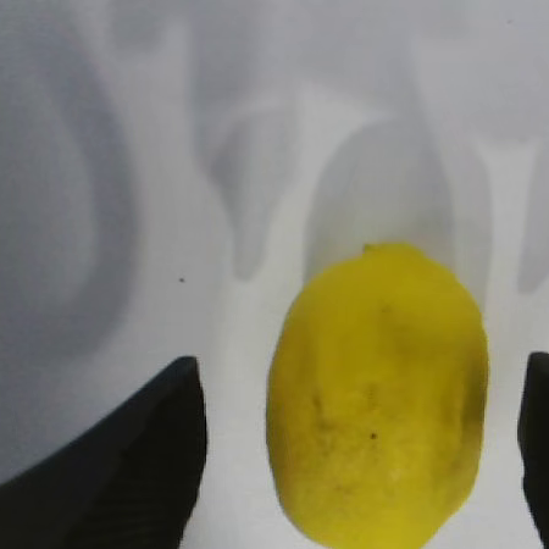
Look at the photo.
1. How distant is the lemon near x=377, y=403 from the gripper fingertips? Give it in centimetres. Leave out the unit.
1.4
